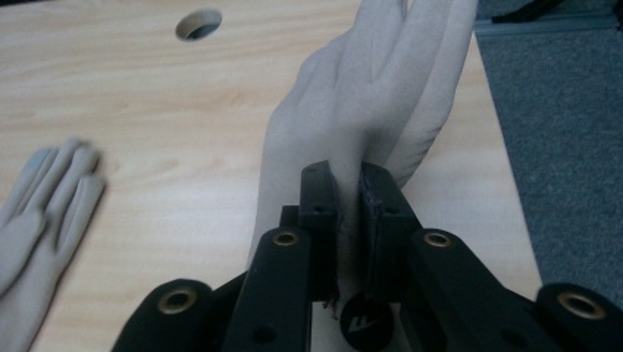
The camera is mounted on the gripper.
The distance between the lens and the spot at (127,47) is 323 mm.
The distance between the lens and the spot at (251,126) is 241 mm.
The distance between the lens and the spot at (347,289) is 90 mm.
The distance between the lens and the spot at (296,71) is 263 mm.
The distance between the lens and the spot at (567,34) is 1014 mm.
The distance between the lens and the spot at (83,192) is 226 mm.
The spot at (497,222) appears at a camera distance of 178 mm.
